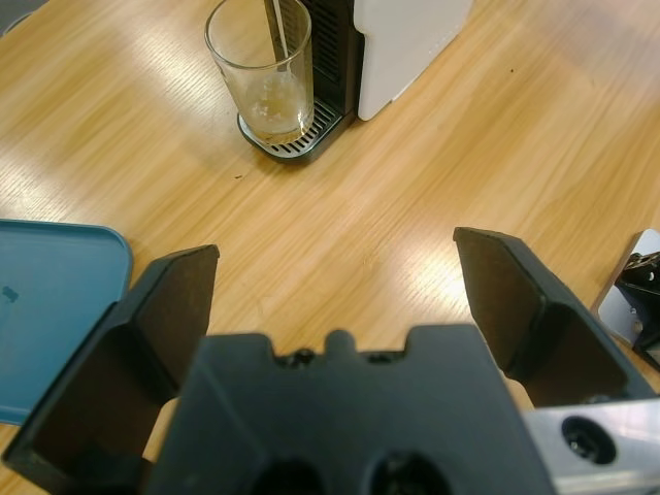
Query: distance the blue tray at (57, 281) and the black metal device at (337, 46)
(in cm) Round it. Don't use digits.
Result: Thirty-one centimetres.
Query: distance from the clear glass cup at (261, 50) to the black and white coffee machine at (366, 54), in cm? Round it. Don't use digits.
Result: Ten centimetres.
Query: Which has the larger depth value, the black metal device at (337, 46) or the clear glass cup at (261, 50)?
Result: The clear glass cup.
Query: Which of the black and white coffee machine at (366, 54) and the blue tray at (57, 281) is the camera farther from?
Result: The blue tray.
